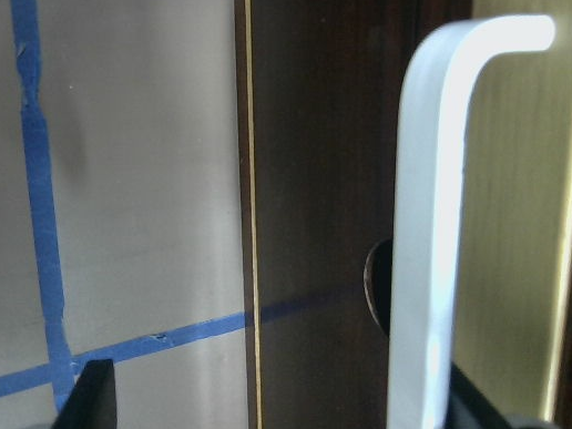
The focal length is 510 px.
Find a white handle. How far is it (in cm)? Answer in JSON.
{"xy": [448, 61], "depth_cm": 10.8}
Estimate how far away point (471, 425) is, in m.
0.114
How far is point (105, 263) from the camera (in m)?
0.245
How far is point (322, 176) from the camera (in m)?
0.196
